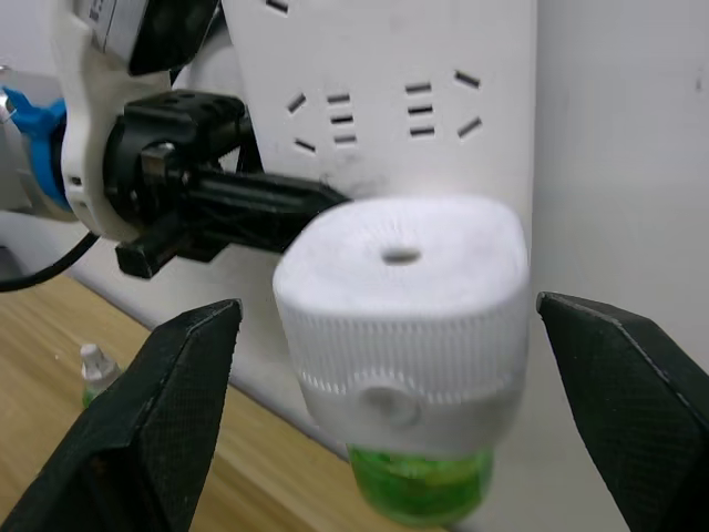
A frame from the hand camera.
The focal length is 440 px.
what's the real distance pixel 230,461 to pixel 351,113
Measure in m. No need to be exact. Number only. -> 0.31
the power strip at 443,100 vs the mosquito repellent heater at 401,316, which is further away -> power strip
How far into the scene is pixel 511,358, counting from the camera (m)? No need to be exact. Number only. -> 0.09
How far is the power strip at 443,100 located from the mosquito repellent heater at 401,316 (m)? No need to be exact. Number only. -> 0.07
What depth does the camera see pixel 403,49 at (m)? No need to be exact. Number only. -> 0.11
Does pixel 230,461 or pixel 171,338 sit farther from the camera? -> pixel 230,461
